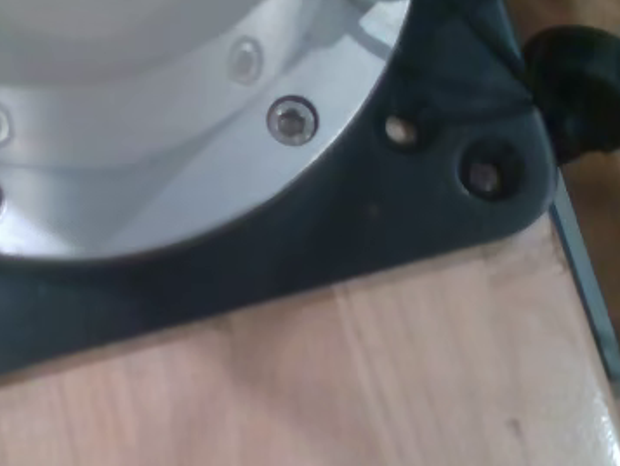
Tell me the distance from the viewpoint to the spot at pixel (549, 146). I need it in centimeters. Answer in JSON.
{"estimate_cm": 19.7}
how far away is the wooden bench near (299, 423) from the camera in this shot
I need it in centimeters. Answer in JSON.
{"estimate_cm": 18.6}
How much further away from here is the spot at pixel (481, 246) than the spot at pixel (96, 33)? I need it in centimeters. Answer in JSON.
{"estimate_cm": 9.8}
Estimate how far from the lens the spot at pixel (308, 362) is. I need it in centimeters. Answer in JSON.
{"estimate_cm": 18.8}
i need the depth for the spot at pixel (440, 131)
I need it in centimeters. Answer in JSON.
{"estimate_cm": 19.4}
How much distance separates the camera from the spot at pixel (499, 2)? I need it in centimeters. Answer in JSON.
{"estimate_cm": 20.0}
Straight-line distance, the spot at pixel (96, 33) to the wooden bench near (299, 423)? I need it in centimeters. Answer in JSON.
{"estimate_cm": 10.5}
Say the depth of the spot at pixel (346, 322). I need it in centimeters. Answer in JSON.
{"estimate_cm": 19.0}
